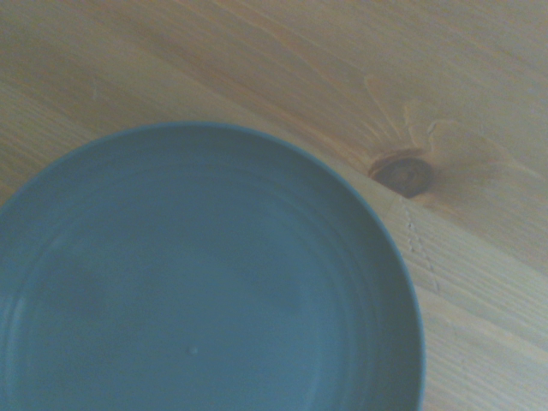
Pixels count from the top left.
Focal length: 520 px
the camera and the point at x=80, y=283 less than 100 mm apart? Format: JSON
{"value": false}
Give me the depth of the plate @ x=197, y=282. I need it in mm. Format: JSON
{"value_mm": 235}
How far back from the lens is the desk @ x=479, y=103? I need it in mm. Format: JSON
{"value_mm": 258}
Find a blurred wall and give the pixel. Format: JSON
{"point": null}
